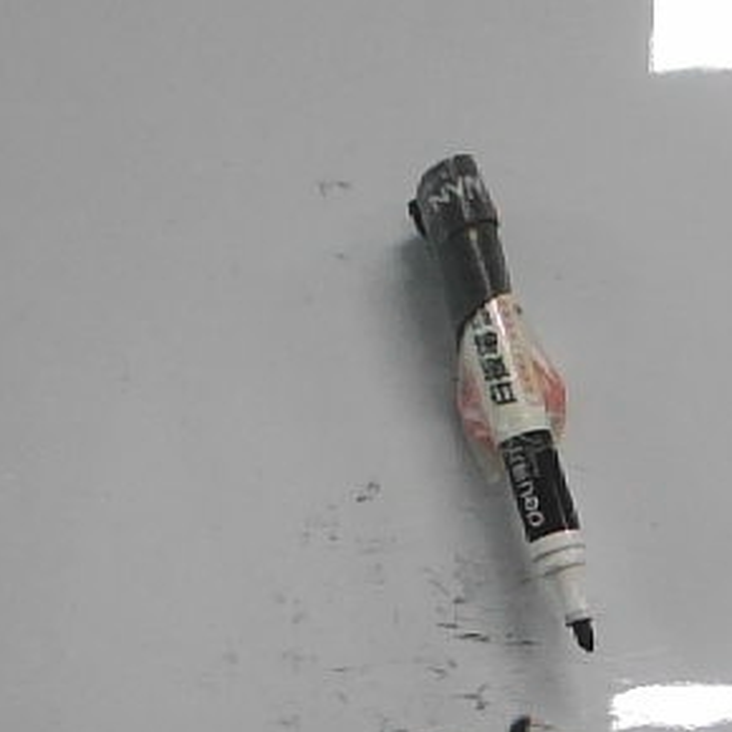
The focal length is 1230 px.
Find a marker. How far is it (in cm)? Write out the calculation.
Location: (513, 395)
Edge pixels: (451, 156), (568, 627)
Span in pixels = √((568 - 451)² + (627 - 156)²) = 485 px
True span ≈ 13.0 cm
Distance = focal length × true span / span in pixels = 1230 × 13.0 / 485 = 33.0 cm
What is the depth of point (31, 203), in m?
0.365
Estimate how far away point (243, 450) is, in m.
0.349
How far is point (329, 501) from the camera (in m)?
0.346
